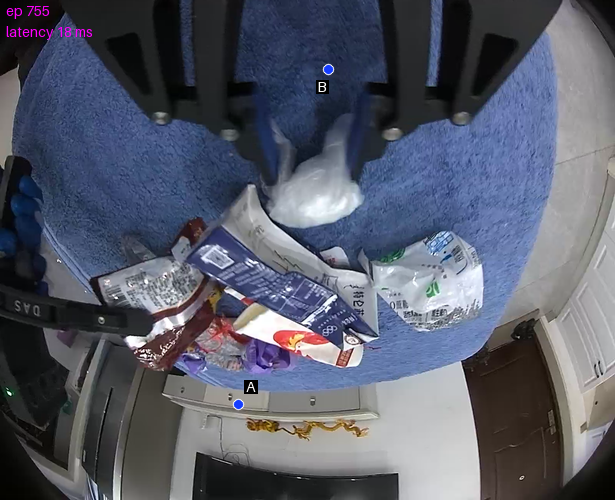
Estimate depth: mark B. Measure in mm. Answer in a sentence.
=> The photo places mark B at a depth of 93 millimetres.
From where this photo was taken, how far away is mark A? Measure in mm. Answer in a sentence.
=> The range from the camera to mark A is 1274 millimetres.
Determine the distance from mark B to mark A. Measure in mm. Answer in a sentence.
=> The real-world distance between mark B and mark A is approximately 1748 millimetres.
